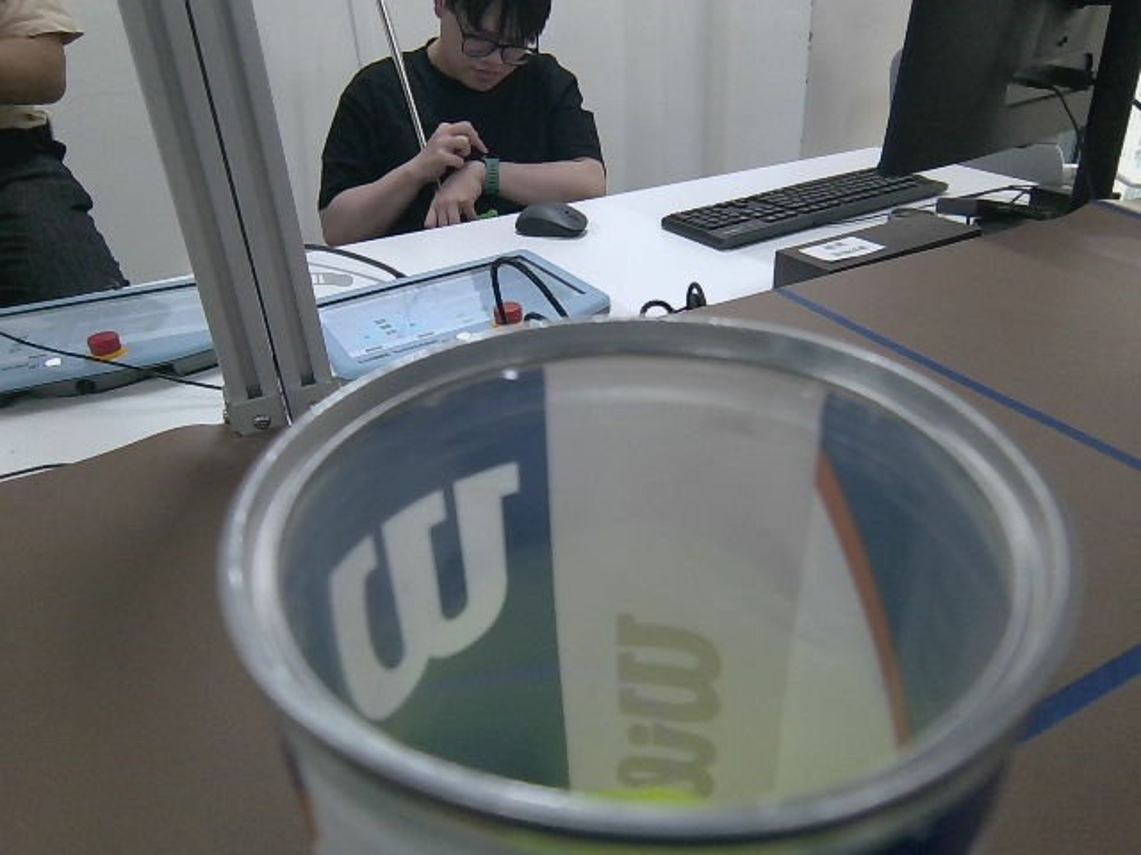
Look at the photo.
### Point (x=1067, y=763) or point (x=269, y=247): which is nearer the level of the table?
point (x=1067, y=763)

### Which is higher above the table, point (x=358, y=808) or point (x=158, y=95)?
point (x=158, y=95)

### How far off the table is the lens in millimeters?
256 millimetres

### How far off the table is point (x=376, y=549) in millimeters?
161 millimetres

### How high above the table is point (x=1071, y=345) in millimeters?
0 millimetres

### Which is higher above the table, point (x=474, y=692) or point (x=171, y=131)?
point (x=171, y=131)

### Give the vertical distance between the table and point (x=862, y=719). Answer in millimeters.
132 millimetres

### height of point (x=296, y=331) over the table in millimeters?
65 millimetres

